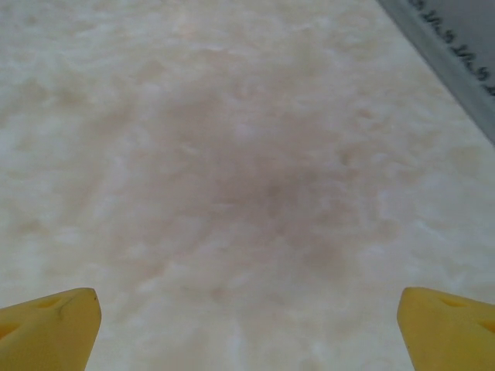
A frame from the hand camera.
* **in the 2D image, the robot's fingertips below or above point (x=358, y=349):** above
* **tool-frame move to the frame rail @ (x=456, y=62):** right 22 cm / up 5 cm / forward 28 cm
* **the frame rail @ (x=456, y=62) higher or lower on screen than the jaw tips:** higher
